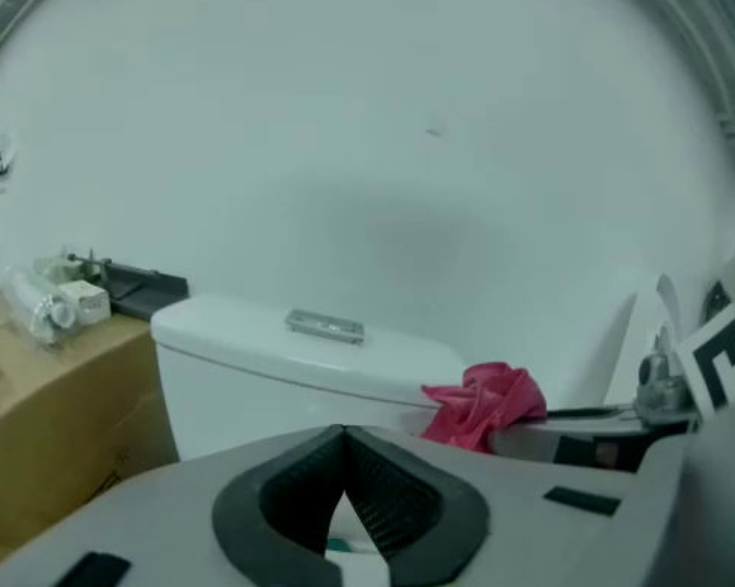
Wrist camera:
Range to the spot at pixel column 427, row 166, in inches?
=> 14.6 in from the camera.
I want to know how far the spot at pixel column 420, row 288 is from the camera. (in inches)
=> 16.0 in.
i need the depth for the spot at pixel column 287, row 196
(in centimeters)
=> It's roughly 36.4 cm from the lens.
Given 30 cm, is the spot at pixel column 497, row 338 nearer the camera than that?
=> No
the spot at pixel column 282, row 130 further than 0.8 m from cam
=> No
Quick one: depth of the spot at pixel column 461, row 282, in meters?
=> 0.410 m from the camera.
